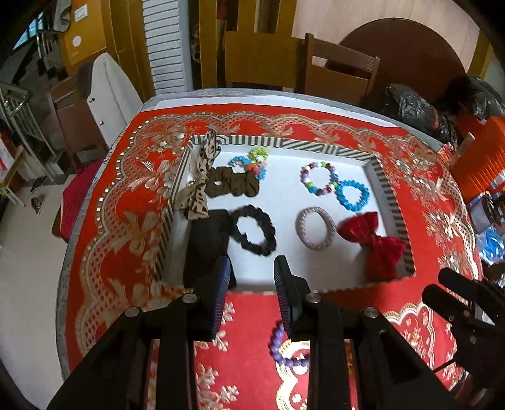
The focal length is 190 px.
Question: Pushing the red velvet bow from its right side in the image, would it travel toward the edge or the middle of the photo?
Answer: the middle

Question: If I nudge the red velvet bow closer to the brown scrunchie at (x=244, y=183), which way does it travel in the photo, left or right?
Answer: left

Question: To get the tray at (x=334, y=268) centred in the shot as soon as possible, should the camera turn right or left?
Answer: right

